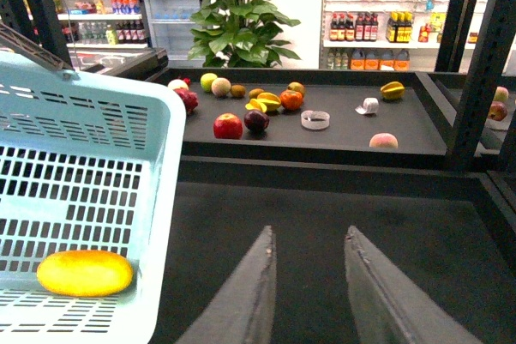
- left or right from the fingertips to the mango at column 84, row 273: left
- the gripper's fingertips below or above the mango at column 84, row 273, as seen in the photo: above
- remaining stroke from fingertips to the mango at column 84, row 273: 221 mm
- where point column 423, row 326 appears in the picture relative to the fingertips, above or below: below
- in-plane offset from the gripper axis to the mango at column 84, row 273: left: 250 mm; down: 272 mm
